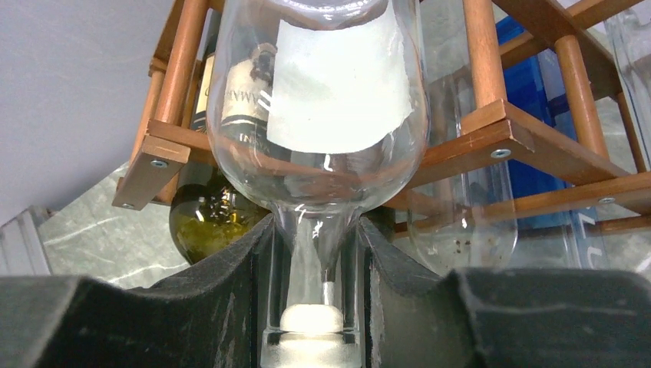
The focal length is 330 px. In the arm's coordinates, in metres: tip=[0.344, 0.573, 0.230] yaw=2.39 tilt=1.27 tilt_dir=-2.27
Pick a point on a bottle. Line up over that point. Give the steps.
Bottle: at (213, 215)
Going straight down, the gripper lands at: (318, 224)
Error right in the image ≈ -0.076 m
Error up in the image ≈ 0.021 m
Image right, in the arm's axes = (cos(yaw), sin(yaw)) = (cos(2.39), sin(2.39)) = (-0.731, 0.683)
Image up, in the arm's axes = (-sin(yaw), cos(yaw)) = (-0.683, -0.731)
Move = error right × image right + error up × image up = -0.076 × (-0.731, 0.683) + 0.021 × (-0.683, -0.731) = (0.041, -0.067) m
Target = tip + move = (0.344, 0.573) + (0.041, -0.067) = (0.385, 0.506) m
Distance to move = √(0.041² + (-0.067)²) = 0.079 m
Already lined up (within 0.02 m)? 0.079 ≥ 0.02, so no
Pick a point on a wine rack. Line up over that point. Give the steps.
Wine rack: at (500, 129)
Going straight down, the gripper lands at: (318, 224)
Error right in the image ≈ 0.076 m
Error up in the image ≈ 0.029 m
Image right, in the arm's axes = (cos(yaw), sin(yaw)) = (cos(2.39), sin(2.39)) = (-0.731, 0.683)
Image up, in the arm's axes = (-sin(yaw), cos(yaw)) = (-0.683, -0.731)
Move = error right × image right + error up × image up = 0.076 × (-0.731, 0.683) + 0.029 × (-0.683, -0.731) = (-0.075, 0.031) m
Target = tip + move = (0.344, 0.573) + (-0.075, 0.031) = (0.269, 0.604) m
Distance to move = √((-0.075)² + 0.031²) = 0.081 m
Already lined up (within 0.02 m)? 0.081 ≥ 0.02, so no
